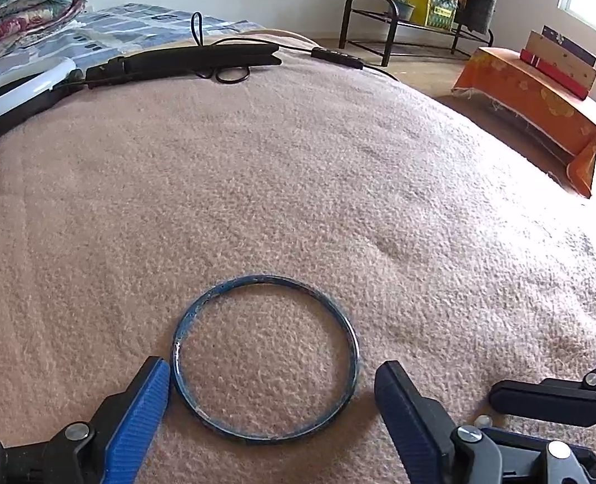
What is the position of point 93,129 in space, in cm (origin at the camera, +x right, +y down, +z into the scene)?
(-16.0, -9.4, 22.8)

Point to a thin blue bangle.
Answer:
(349,345)

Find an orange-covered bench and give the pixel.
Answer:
[540,101]

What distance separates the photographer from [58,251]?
0.142 m

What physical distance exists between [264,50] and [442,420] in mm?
376

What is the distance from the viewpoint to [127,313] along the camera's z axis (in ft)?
0.411

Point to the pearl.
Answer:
[481,419]

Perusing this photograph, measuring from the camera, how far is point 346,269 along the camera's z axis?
157 mm

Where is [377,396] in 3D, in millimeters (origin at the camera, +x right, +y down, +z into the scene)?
(29, 53, 110)

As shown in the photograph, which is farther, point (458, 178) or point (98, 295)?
point (458, 178)

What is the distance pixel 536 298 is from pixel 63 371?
241mm

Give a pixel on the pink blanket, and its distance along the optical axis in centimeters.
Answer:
(323, 174), 20.8 centimeters

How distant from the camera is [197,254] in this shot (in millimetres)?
151

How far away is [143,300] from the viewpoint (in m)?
0.131

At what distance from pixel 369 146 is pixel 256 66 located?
190mm

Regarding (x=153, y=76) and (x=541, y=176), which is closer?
(x=541, y=176)

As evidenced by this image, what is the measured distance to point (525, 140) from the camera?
1239 millimetres

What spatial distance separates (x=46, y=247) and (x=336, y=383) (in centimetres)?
15.4

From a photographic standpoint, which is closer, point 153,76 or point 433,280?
point 433,280

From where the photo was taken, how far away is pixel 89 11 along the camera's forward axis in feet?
3.166

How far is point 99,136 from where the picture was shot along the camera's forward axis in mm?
221
